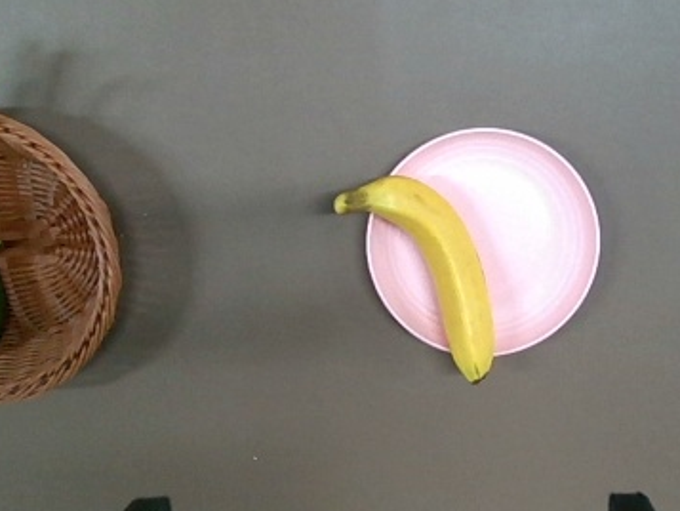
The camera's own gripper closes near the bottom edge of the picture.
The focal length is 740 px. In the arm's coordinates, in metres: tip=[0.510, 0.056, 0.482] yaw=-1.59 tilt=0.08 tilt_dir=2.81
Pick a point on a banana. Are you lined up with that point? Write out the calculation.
Banana: pixel (408, 203)
Spot straight below the gripper: (435, 206)
Gap right in the image: about -0.022 m
Gap up in the image: about 0.005 m
Image right, in the arm's axes = (cos(yaw), sin(yaw)) = (cos(-1.59), sin(-1.59)) = (-0.019, -1.000)
Image up, in the arm's axes = (-sin(yaw), cos(yaw)) = (1.000, -0.019)
Move = gap right * image right + gap up * image up = -0.022 * (-0.019, -1.000) + 0.005 * (1.000, -0.019) = (0.005, 0.022) m
New position = tip + move = (0.510, 0.056) + (0.005, 0.022) = (0.515, 0.078) m
Length of the move = sqrt(0.005^2 + 0.022^2) = 0.023 m
Lined up (within 0.02 m)? 0.023 >= 0.02, so no
